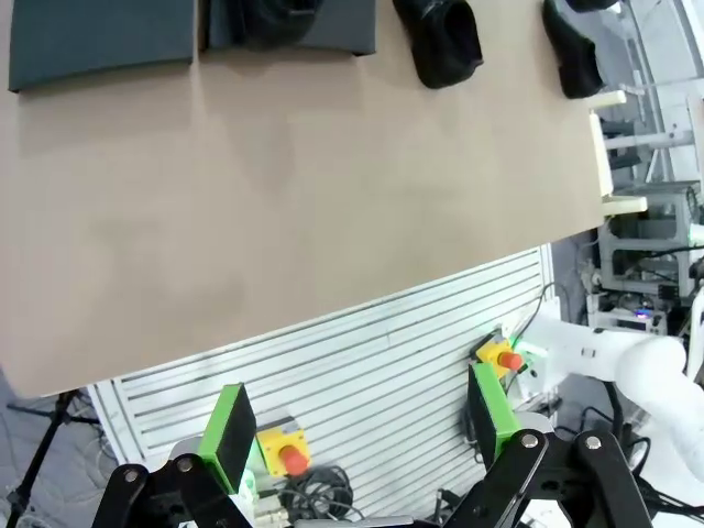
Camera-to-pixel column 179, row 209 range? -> The camera sees pixel column 179, row 209 at a depth of 42.9 cm.
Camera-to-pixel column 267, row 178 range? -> The camera sees pixel column 267, row 178 at a depth of 47.7 cm.
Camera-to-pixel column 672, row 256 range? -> The camera sees pixel column 672, row 256 at a depth of 215.8 cm.
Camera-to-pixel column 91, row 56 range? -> The camera sees pixel column 91, row 56 at a depth of 30.3 cm.
